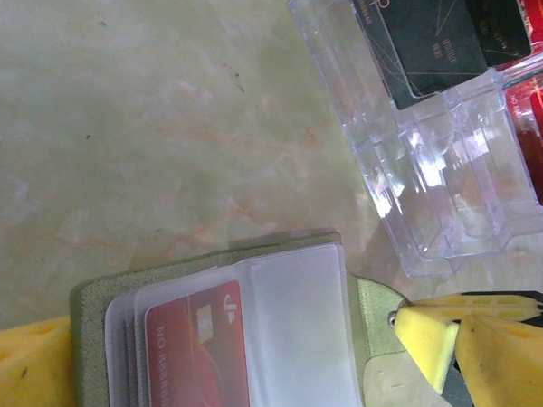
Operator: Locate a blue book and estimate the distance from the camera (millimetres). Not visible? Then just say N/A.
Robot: N/A
